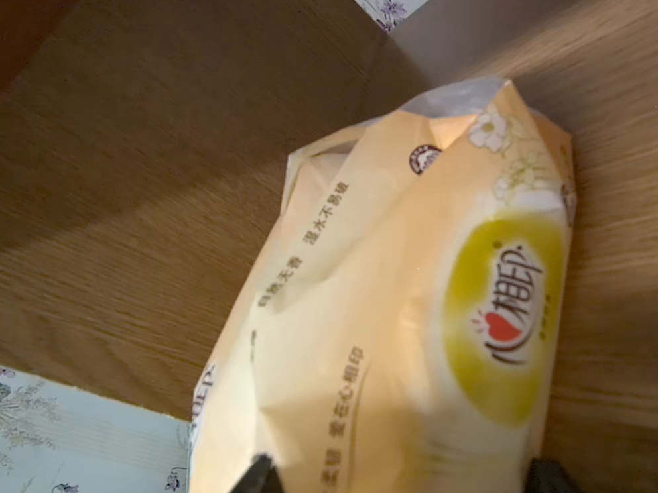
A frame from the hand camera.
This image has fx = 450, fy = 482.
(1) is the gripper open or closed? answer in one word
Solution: open
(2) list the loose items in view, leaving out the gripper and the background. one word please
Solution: tissues
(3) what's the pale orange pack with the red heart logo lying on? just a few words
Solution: on a wooden surface
(4) Is the pale orange pack seen at (396, 281) at a distance of less than 70 mm from the tips of the gripper fingers? True or false?
Solution: true
